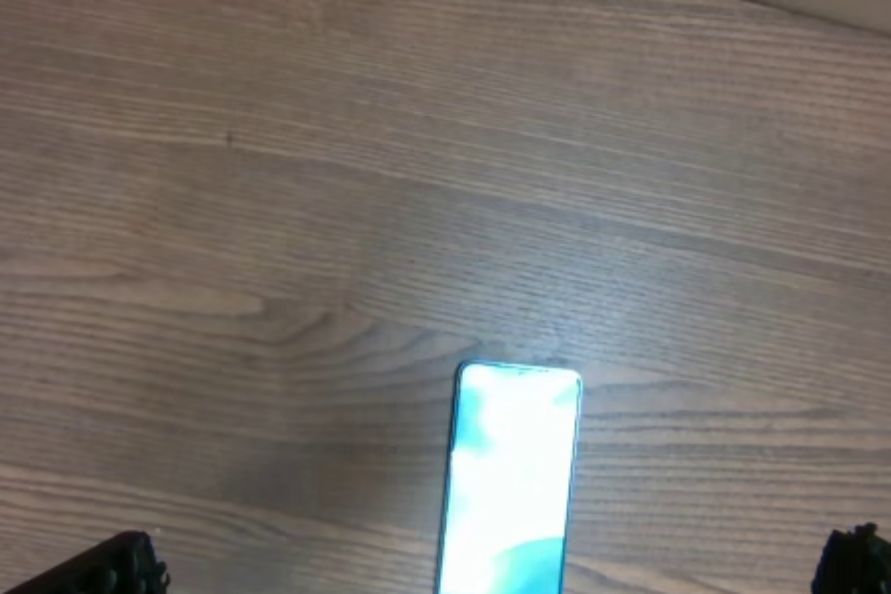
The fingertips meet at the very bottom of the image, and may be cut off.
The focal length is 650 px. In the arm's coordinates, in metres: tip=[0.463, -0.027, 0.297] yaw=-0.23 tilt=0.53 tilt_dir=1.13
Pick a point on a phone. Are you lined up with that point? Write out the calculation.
Phone: at (489, 579)
Going straight down, the gripper lands at: (417, 425)
Error right in the image ≈ 0.043 m
Error up in the image ≈ -0.091 m
Image right, in the arm's axes = (cos(yaw), sin(yaw)) = (cos(-0.23), sin(-0.23)) = (0.974, -0.228)
Image up, in the arm's axes = (-sin(yaw), cos(yaw)) = (0.228, 0.974)
Move = error right × image right + error up × image up = 0.043 × (0.974, -0.228) + (-0.091) × (0.228, 0.974) = (0.021, -0.098) m
New position = tip + move = (0.463, -0.027) + (0.021, -0.098) = (0.484, -0.125) m
Distance to move = √(0.021² + (-0.098)²) = 0.100 m
Lined up (within 0.02 m)? 0.100 ≥ 0.02, so no
